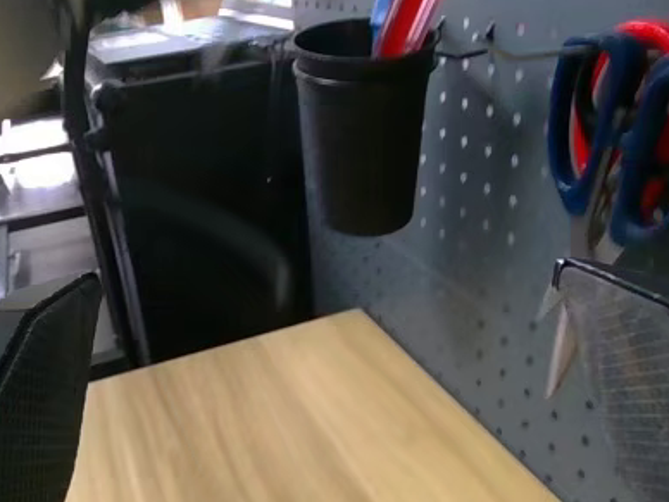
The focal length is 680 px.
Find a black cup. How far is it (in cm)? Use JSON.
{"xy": [362, 123], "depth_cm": 37.5}
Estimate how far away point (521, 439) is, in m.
0.426
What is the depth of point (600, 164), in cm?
29.6
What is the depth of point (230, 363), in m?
0.574
